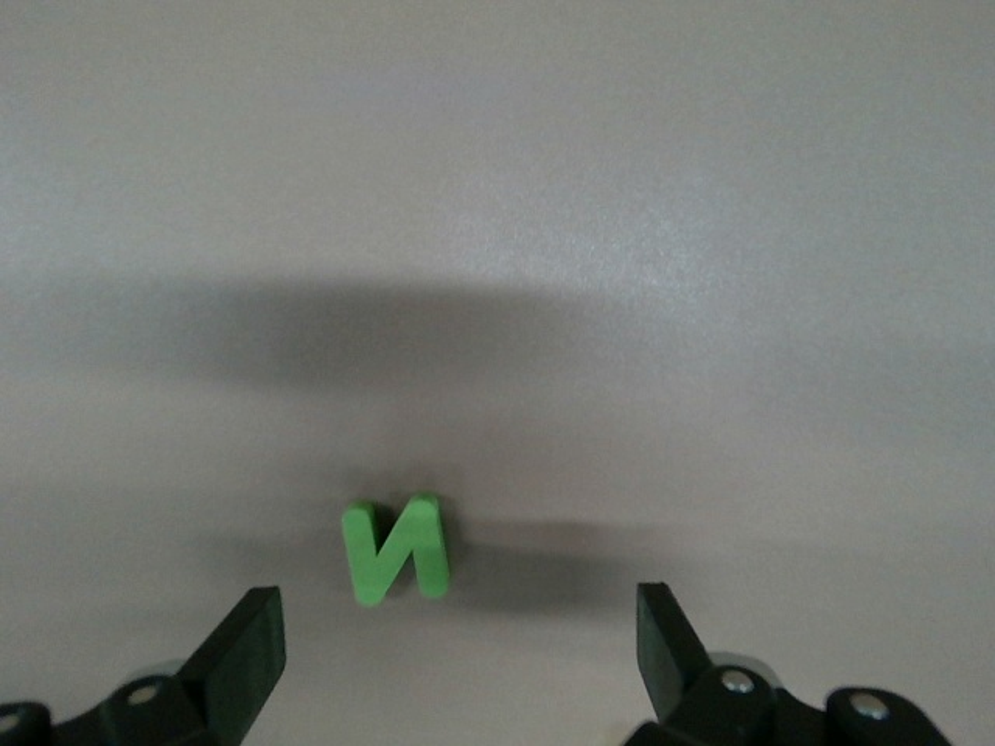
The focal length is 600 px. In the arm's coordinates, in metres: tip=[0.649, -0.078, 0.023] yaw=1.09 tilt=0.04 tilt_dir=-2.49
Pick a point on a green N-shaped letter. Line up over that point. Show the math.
Green N-shaped letter: pixel (375, 566)
Where the gripper would land: (468, 554)
Gap right in the picture ≈ -0.028 m
Gap up in the picture ≈ -0.001 m
Picture right, in the arm's axes = (cos(yaw), sin(yaw)) = (cos(1.09), sin(1.09)) = (0.462, 0.887)
Picture up, in the arm's axes = (-sin(yaw), cos(yaw)) = (-0.887, 0.462)
Move = gap right × picture right + gap up × picture up = -0.028 × (0.462, 0.887) + (-0.001) × (-0.887, 0.462) = (-0.012, -0.025) m
Target = tip + move = (0.649, -0.078) + (-0.012, -0.025) = (0.637, -0.103) m
Distance to move = √((-0.012)² + (-0.025)²) = 0.028 m
Lined up before the move (within 0.02 m)? 0.028 ≥ 0.02, so no
